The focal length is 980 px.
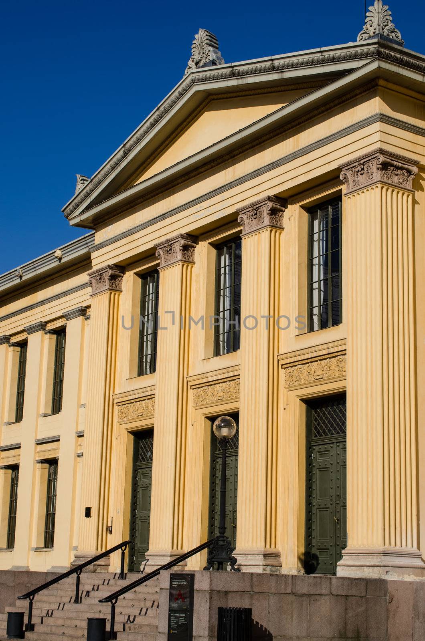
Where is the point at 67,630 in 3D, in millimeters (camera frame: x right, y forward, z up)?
(-2820, 19188, -6058)

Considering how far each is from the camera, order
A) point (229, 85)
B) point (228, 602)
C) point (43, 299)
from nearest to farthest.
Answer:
point (228, 602)
point (229, 85)
point (43, 299)

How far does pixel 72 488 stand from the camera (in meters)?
28.2

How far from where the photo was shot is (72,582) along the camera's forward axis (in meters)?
23.3

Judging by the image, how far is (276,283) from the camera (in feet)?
68.4

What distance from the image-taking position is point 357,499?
17.3 metres

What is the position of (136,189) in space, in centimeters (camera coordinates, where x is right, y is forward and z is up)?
(-191, 2480, 330)

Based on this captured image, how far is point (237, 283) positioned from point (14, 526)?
531 inches

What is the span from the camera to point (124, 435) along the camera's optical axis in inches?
997

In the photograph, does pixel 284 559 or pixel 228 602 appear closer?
pixel 228 602

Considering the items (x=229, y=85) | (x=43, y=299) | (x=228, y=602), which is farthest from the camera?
(x=43, y=299)

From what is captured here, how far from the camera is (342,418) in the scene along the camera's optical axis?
63.3ft

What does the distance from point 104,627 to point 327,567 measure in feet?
14.4

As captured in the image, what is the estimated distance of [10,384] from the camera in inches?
1304

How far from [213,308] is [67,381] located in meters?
8.15

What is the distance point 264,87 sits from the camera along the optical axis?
2134 cm

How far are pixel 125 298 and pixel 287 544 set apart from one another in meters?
9.11

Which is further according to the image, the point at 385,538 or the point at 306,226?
the point at 306,226

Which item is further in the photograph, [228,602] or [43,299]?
[43,299]

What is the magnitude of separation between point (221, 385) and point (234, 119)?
6090 mm

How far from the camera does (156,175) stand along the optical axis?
78.7 ft

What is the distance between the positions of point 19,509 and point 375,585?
16.9 m

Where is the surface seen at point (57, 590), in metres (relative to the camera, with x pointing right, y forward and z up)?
(-3.61, 22.86, -6.28)
